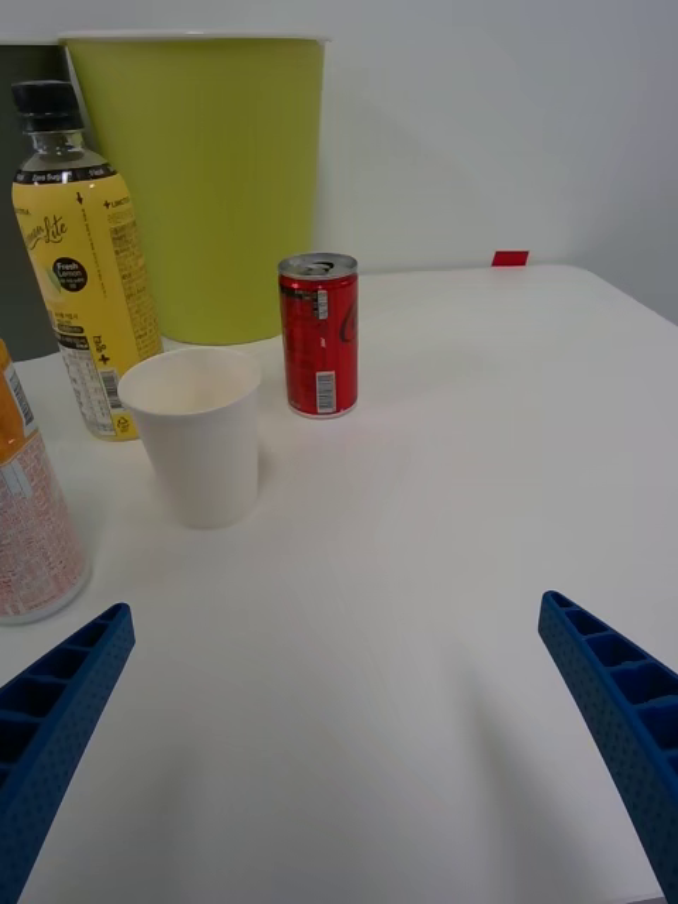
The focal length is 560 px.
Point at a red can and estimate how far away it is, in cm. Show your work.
Position in the image: (321, 335)
Edges: (318, 253), (318, 417)
Apparent size = 417 - 253 = 164 px
Physical size ≈ 11.1 cm
Depth = focal length × physical size / apparent size = 560 × 11.1 / 164 = 37.9 cm
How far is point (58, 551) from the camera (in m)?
0.249
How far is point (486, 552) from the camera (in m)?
0.289
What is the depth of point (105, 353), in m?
0.342
